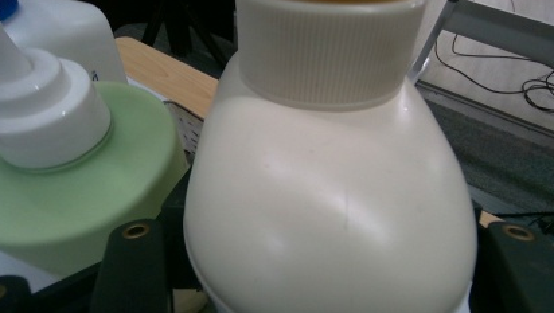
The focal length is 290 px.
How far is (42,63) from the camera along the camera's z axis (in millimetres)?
90

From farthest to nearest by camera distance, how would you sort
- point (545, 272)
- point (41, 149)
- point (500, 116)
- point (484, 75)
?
point (484, 75), point (500, 116), point (41, 149), point (545, 272)

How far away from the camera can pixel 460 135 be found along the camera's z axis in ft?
4.160

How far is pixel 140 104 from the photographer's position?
0.395 ft

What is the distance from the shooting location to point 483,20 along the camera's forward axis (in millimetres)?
1237

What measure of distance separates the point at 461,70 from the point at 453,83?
146 millimetres

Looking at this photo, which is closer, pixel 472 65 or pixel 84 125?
pixel 84 125

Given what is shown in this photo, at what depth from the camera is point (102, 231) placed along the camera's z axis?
0.316 feet

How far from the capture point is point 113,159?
0.339ft

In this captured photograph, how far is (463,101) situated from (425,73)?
0.242 metres

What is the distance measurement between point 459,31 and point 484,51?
531 mm

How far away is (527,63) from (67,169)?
2.189 meters

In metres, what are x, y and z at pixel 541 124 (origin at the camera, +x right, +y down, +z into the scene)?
(1.230, -0.150, 1.341)

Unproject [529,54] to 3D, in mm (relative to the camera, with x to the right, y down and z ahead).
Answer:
(1081, -438, 1237)

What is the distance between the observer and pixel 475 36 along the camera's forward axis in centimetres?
129.4

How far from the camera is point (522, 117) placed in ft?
4.458

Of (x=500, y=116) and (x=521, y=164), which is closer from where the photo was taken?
(x=521, y=164)

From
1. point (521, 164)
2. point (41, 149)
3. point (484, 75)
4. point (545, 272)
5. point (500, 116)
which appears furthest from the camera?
point (484, 75)

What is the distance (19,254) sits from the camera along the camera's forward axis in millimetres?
95

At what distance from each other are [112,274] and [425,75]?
171.4 cm

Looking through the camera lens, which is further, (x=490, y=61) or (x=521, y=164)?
(x=490, y=61)

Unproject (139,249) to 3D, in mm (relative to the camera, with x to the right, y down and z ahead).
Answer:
(-33, 22, 69)

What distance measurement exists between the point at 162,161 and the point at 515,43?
5.344ft
